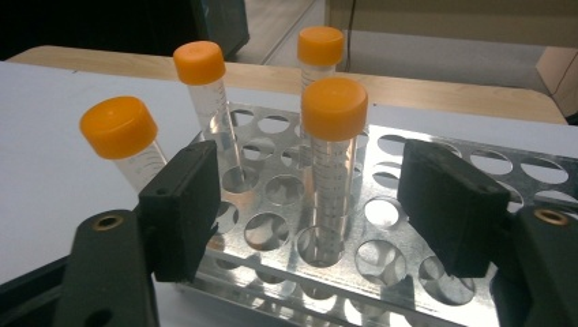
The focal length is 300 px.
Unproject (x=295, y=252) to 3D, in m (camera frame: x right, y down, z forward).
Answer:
(0.003, 0.035, 0.117)

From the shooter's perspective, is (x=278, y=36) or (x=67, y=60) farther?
(x=278, y=36)

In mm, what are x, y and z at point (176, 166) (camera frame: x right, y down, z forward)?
(-31, 1, 82)

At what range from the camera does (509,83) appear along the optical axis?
1.61 metres

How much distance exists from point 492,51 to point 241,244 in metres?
2.35

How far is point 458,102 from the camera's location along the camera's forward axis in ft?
1.14

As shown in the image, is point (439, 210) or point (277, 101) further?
point (277, 101)

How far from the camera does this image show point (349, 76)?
40.6cm

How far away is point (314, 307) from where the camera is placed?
0.13 metres

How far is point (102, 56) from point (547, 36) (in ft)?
4.83

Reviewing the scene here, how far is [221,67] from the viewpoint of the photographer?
5.16 inches

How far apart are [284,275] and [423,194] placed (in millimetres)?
60

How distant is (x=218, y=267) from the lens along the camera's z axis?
141mm

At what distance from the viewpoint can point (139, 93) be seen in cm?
35.5

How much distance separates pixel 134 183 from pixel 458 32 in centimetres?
146.3

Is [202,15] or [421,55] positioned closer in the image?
[202,15]

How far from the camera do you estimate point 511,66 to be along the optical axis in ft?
5.73
